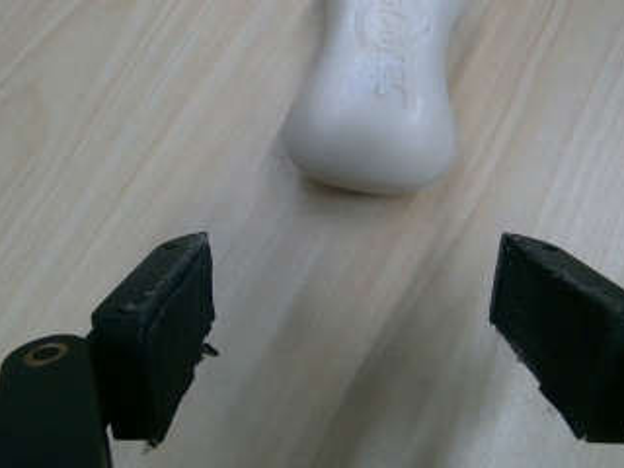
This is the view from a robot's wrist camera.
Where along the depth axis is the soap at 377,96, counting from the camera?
11.9 cm.
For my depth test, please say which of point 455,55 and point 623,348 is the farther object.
Point 455,55.
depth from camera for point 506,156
14.3 cm.
